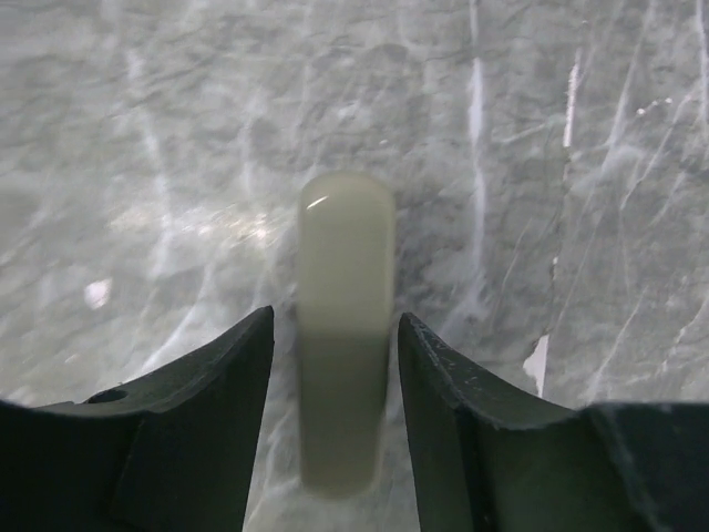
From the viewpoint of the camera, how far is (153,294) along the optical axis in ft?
0.539

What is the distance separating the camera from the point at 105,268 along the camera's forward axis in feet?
0.532

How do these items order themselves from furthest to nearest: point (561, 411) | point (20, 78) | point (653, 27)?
point (653, 27)
point (20, 78)
point (561, 411)

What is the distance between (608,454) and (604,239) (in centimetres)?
17.2

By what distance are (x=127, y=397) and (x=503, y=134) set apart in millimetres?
159

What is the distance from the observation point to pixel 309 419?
0.432 feet

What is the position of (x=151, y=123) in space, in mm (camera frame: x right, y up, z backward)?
(-75, 54, -161)

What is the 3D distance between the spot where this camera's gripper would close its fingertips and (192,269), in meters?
0.060

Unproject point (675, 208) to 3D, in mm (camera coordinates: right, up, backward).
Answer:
(136, 25, -181)

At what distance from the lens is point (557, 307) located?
0.179 meters

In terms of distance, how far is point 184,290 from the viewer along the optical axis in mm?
165

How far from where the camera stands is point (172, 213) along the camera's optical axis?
0.163 meters

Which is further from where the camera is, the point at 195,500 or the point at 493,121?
the point at 493,121

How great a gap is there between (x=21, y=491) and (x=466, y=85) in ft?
0.581

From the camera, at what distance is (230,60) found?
0.532ft

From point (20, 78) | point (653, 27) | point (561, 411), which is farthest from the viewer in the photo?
point (653, 27)

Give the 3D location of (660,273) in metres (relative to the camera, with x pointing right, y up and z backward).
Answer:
(0.131, -0.002, -0.182)

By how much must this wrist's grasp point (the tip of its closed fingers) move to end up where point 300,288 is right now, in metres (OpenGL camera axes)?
(-0.009, 0.012, 0.023)

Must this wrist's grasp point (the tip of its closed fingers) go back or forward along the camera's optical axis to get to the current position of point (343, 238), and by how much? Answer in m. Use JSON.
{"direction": "back", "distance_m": 0.028}

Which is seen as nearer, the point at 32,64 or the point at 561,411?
the point at 561,411

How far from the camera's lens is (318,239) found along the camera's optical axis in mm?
121

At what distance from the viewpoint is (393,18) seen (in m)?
0.167

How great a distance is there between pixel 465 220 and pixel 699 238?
0.104 m

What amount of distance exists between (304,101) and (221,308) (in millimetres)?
86

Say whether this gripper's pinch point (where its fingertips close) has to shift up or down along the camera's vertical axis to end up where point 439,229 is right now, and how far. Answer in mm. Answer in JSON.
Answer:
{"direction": "up", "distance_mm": 33}

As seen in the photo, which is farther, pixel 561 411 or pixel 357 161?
pixel 357 161

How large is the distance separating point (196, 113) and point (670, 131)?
19.2cm
